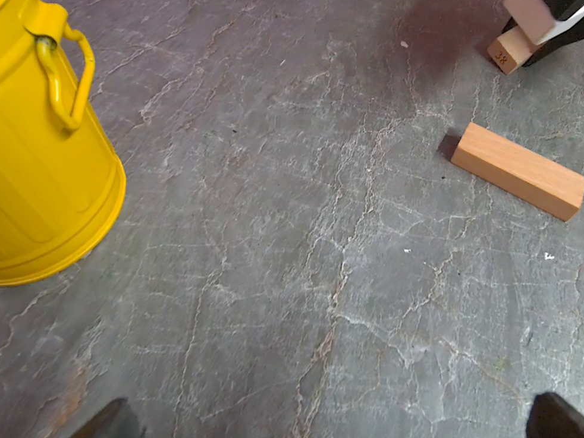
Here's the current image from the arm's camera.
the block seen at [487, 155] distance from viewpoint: 24.6 centimeters
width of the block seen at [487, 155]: 2.8 centimeters
